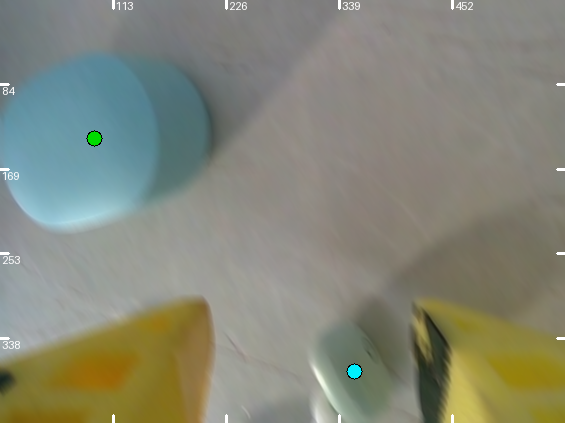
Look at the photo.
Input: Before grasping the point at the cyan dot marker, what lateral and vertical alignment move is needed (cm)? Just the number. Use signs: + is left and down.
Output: (-1.0, 1.7)
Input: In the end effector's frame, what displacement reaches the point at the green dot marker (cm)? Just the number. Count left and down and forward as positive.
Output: (5.1, -2.7, 3.0)
